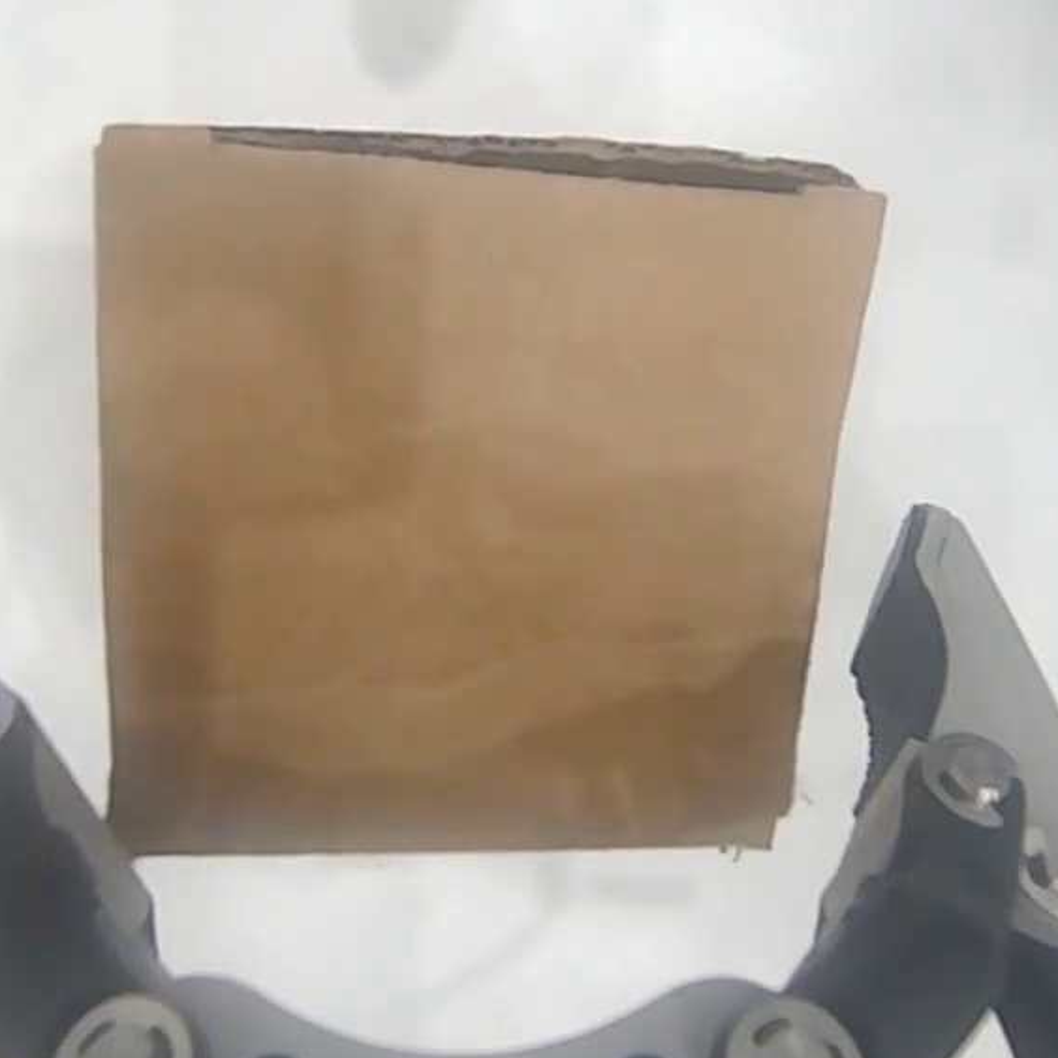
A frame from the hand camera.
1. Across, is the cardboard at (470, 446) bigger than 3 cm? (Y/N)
Y
